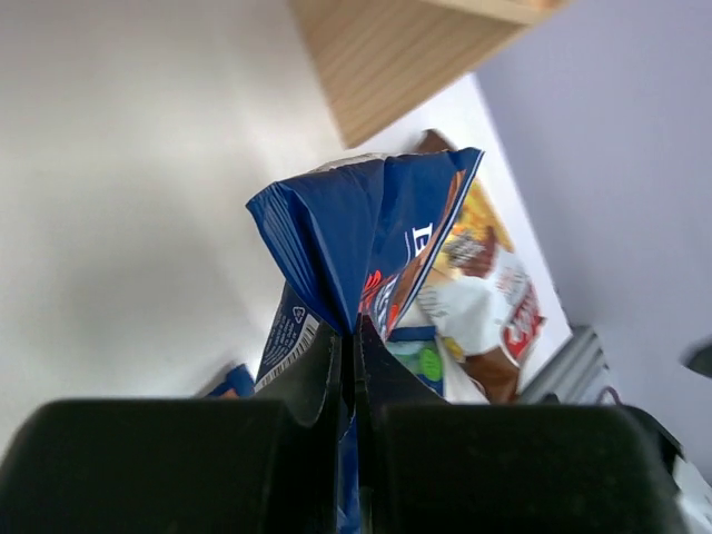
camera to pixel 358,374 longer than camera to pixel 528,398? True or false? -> False.
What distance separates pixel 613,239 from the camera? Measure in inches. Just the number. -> 26.6
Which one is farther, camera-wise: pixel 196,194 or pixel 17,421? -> pixel 196,194
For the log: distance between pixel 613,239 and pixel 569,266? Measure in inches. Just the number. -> 3.3
